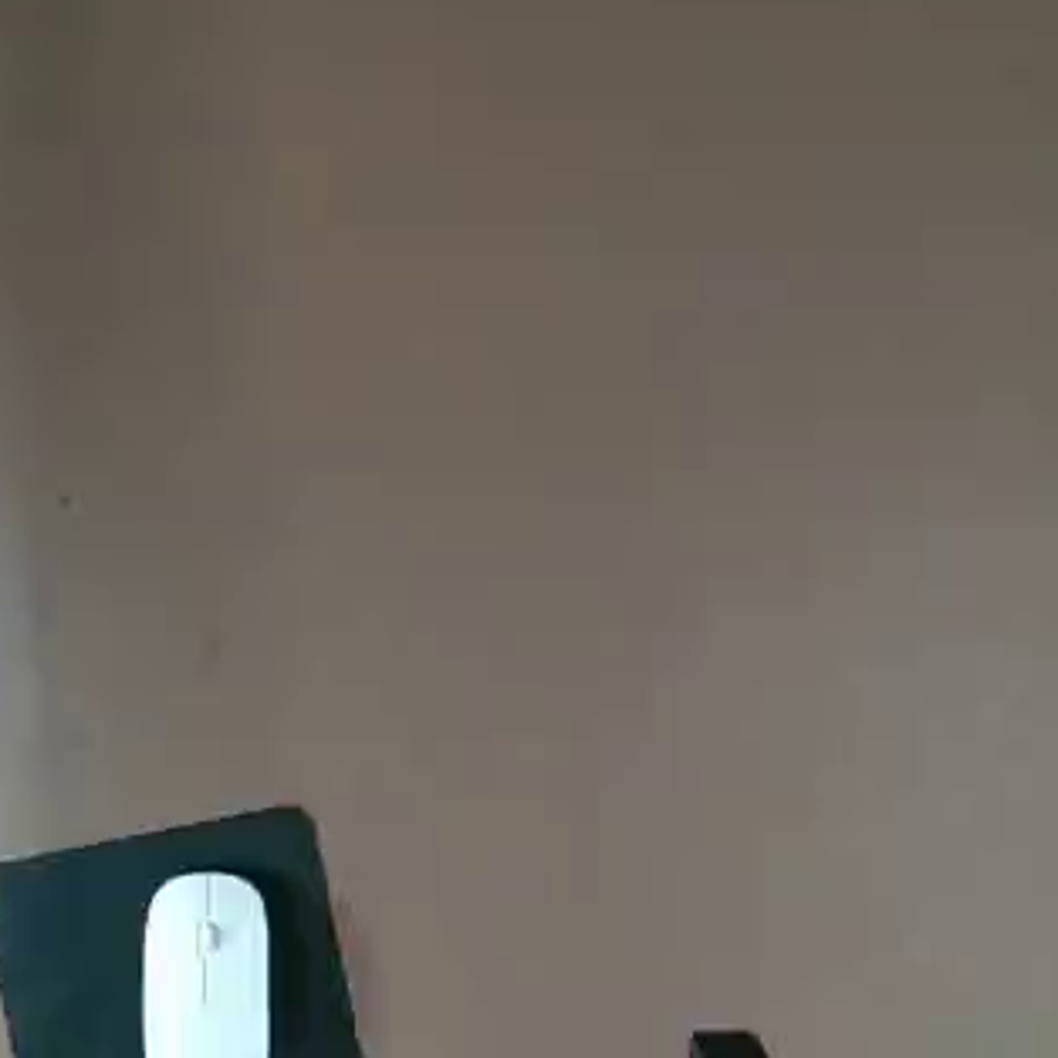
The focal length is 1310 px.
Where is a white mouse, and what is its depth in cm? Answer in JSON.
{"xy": [204, 941], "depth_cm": 59.6}
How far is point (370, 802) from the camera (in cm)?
61.6
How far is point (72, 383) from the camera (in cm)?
60.1
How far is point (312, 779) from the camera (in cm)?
61.5
